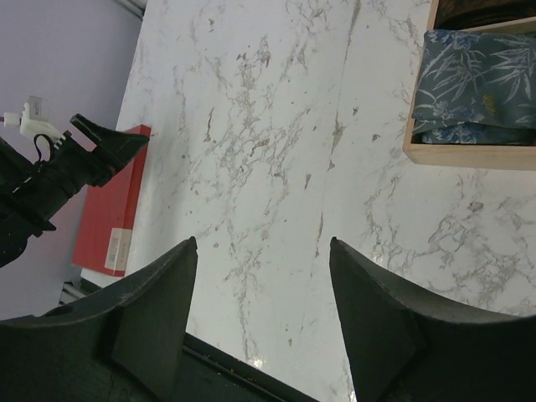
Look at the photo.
The sideways correction needed to align the end effector with the wooden tray at (488, 157) is 190 millimetres to the right.
For the fingertips to be even with the wooden tray at (488, 157), the arm must advance 124 millimetres.
